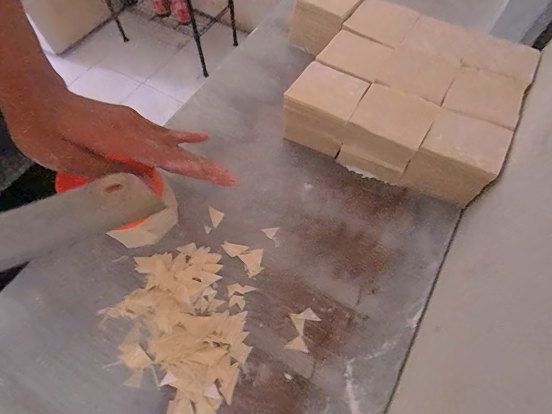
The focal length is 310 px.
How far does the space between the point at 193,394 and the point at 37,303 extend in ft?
0.608

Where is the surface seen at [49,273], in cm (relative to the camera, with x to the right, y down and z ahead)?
(-23.9, 7.0, 32.6)

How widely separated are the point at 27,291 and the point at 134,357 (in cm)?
13.0

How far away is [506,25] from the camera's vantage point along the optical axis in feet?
1.298

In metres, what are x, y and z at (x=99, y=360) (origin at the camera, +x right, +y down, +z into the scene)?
(-0.173, 0.151, 0.304)

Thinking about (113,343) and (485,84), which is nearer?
(113,343)

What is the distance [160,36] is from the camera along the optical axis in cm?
160.1

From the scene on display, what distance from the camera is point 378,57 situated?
40.2 cm

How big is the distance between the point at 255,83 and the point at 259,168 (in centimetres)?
15.7

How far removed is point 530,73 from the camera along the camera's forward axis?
351 mm

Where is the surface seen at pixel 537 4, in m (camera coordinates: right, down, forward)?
(0.283, -0.219, 0.334)

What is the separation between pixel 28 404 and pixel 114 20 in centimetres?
182.0

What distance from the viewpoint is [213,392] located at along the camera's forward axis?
0.291 m

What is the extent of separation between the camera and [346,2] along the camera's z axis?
43.9 cm

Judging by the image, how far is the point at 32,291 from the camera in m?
0.318

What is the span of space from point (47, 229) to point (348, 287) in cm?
33.0

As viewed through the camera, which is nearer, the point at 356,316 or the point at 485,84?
the point at 356,316

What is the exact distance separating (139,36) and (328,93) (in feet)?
5.396

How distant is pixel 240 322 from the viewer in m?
0.318

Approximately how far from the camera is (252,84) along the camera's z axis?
1.536 ft

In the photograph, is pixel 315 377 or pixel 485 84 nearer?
pixel 315 377
